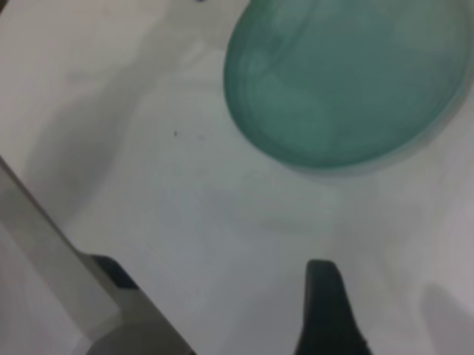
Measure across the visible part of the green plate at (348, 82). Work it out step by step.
True size ≈ 19.6 cm
Opposite edges: (224, 84), (467, 84)
Size in the image = 467 - 224 = 243 px
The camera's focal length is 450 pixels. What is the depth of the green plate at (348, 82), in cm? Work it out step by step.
Distance from the camera = focal length · true size / size in the image = 450 · 19.6 / 243 = 36.3 cm
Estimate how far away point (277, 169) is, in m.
0.379
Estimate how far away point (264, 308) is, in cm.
35.3
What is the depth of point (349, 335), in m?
0.088
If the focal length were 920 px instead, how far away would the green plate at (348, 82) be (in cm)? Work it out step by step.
Distance from the camera = focal length · true size / size in the image = 920 · 19.6 / 243 = 74.2 cm
